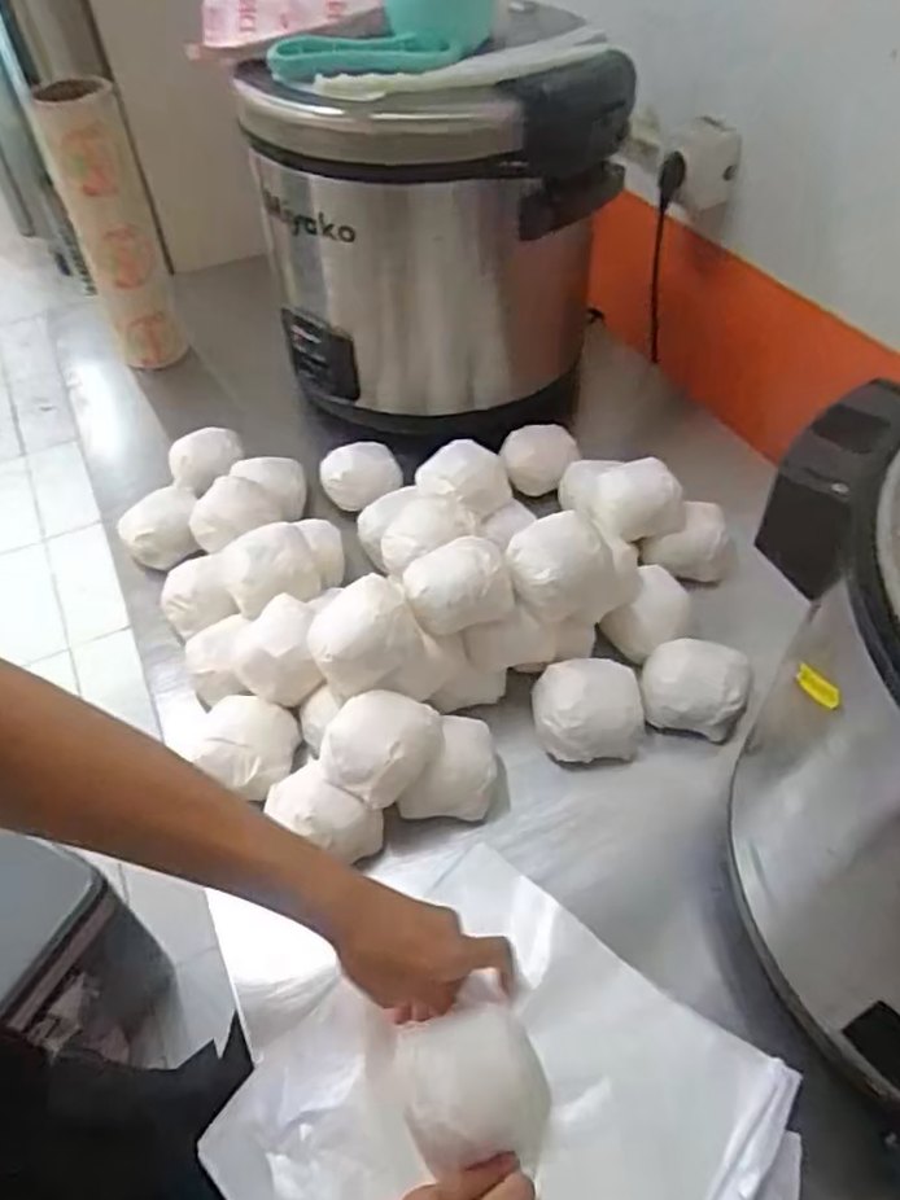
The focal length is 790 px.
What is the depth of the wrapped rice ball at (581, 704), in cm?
65.8
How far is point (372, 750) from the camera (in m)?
0.578
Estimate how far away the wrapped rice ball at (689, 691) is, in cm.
67.3
